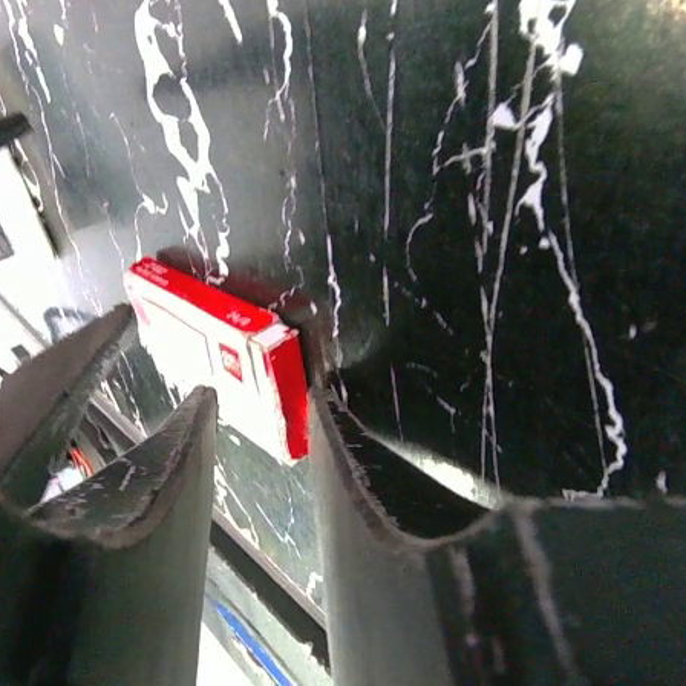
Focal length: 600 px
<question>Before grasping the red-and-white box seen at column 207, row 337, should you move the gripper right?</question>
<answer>No.</answer>
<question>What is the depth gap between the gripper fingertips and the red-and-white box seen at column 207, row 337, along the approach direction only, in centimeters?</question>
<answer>2.0 cm.</answer>
